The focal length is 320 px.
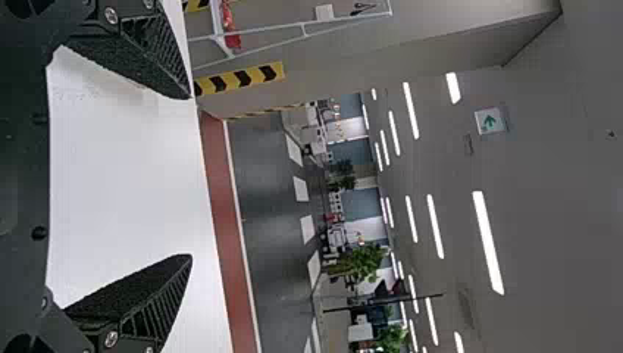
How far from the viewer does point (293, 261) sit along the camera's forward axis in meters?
5.374

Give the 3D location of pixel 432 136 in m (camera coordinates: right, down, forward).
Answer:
(2.027, -0.681, 5.547)

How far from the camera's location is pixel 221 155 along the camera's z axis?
3.108 metres

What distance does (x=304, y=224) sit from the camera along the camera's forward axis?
723.0 centimetres

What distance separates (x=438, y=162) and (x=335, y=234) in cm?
510.6

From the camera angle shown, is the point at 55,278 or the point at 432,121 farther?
the point at 432,121

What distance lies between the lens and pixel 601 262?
2178 millimetres

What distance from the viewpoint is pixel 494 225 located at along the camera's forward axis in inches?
146.08

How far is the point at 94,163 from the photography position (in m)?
0.383

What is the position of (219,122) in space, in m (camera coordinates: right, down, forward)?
(-0.970, -0.525, 3.200)

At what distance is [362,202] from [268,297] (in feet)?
22.227

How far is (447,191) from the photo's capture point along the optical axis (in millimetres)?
5301

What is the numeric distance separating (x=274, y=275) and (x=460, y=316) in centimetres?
379.5

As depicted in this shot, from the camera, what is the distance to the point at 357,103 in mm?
10120

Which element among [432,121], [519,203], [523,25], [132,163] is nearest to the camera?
[132,163]

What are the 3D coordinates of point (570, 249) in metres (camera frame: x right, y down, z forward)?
(1.985, 0.578, 2.464)

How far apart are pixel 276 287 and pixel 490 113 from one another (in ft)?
10.415

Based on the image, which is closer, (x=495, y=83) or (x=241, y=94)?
(x=241, y=94)

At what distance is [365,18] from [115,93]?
195.7 centimetres

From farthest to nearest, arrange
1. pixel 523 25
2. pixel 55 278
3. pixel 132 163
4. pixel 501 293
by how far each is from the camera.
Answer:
1. pixel 501 293
2. pixel 523 25
3. pixel 132 163
4. pixel 55 278

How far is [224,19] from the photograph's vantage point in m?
2.100

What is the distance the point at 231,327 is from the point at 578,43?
3204 millimetres

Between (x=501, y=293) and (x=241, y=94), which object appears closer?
(x=241, y=94)
